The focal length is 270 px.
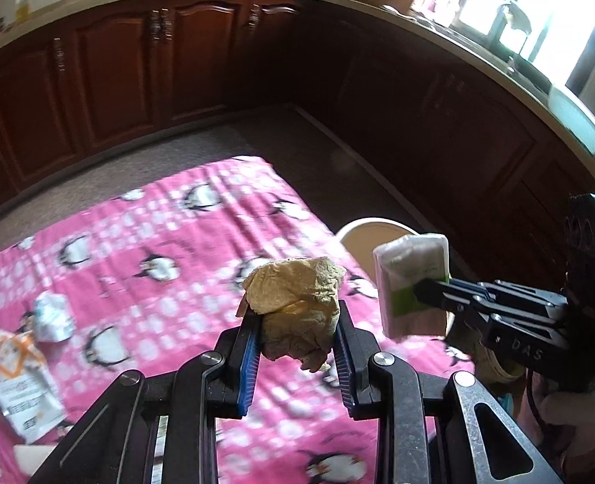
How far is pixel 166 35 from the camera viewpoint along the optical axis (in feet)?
2.510

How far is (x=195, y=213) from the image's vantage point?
0.336 metres

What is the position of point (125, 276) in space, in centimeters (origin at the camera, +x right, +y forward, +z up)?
(-19.7, 26.6, -3.9)

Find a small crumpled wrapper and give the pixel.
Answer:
(51, 317)

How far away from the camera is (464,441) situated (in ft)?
0.138

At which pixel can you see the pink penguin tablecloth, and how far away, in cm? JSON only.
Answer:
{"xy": [159, 264], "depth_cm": 28.5}

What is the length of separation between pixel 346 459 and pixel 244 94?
1.504m

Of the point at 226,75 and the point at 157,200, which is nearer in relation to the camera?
the point at 157,200

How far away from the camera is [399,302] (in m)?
0.192

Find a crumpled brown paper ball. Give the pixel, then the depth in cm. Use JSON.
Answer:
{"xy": [296, 304], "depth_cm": 10.3}

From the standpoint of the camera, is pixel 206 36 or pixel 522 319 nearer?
pixel 522 319

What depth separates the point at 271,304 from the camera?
10.2cm

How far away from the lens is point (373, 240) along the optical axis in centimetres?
54.8

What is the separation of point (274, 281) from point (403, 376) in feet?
0.200

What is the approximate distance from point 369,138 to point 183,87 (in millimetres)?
919

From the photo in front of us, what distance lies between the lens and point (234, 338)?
9.0cm

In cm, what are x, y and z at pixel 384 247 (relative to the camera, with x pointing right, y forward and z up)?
(6.4, 19.1, -0.4)

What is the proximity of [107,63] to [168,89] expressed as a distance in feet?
1.087

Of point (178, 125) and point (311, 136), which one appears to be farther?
point (311, 136)

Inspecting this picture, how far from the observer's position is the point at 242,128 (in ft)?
4.497
